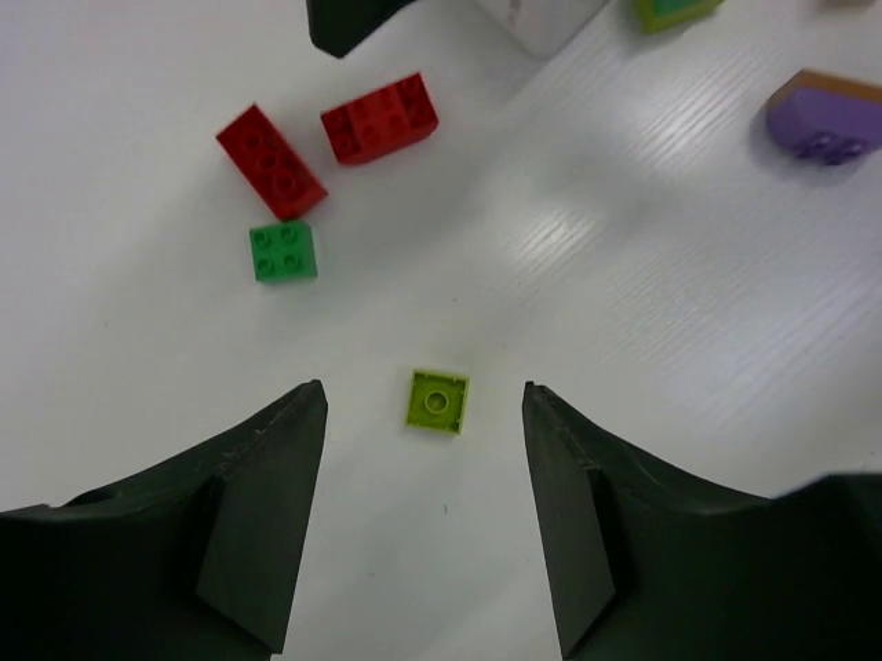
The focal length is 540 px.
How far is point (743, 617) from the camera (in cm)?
4.9
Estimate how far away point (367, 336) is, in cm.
32.5
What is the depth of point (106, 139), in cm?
34.2
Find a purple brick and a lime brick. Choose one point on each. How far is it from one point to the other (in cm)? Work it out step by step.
Purple brick: at (831, 127), depth ~ 27.5 cm
Lime brick: at (438, 393), depth ~ 30.2 cm
Offset in the image plane ~ 24.6 cm
Depth offset = 30.2 - 27.5 = 2.7 cm
Straight-line distance = sqrt(offset in the image plane**2 + depth offset**2) = sqrt(24.6**2 + 2.7**2) = 24.7 cm
